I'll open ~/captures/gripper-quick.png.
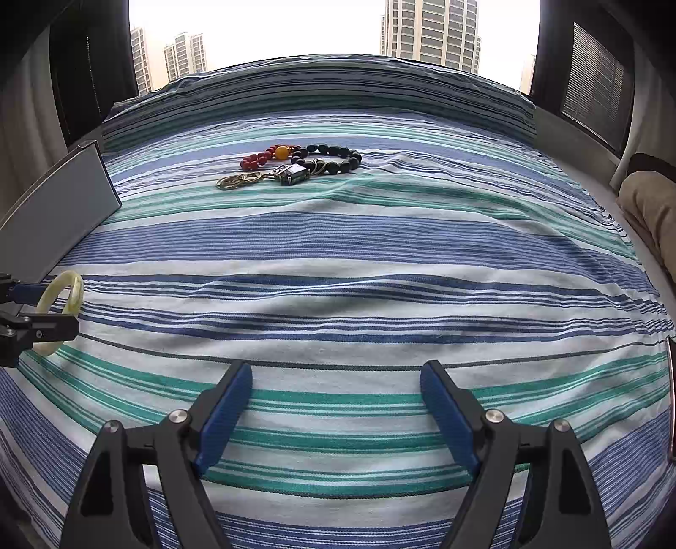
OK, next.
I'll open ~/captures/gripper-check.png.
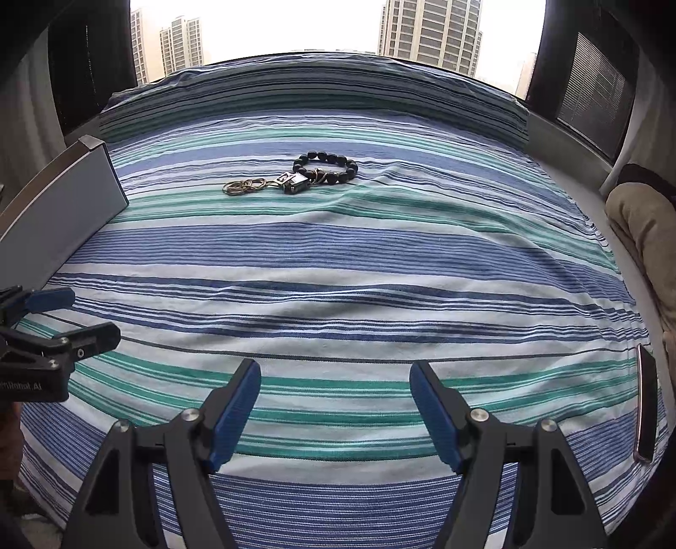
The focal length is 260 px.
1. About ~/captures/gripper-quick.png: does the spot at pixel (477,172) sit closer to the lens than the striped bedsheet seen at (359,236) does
No.
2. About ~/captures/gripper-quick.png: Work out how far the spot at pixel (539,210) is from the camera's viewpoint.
21.9 cm.
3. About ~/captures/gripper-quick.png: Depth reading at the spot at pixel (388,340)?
13.0 cm.
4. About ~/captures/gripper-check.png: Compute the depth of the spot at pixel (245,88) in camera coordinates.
42.9 cm.
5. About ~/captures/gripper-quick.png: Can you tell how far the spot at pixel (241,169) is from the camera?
26.3 cm.
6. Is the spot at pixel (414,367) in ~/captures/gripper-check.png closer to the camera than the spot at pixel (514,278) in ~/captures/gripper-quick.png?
Yes.
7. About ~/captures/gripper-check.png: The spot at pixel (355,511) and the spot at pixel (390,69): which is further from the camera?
The spot at pixel (390,69).
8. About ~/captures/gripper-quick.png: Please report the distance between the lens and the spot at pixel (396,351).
12.6 cm.
